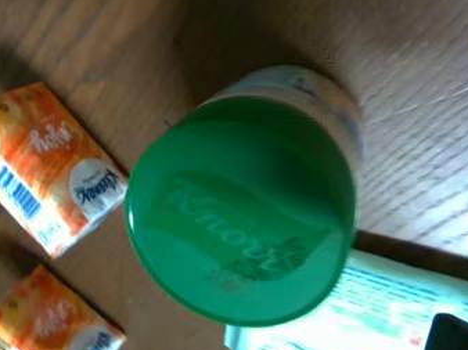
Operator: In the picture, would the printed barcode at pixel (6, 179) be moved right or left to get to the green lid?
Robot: Right
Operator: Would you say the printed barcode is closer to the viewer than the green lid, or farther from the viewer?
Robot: Farther
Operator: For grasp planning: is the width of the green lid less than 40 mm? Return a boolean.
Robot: False
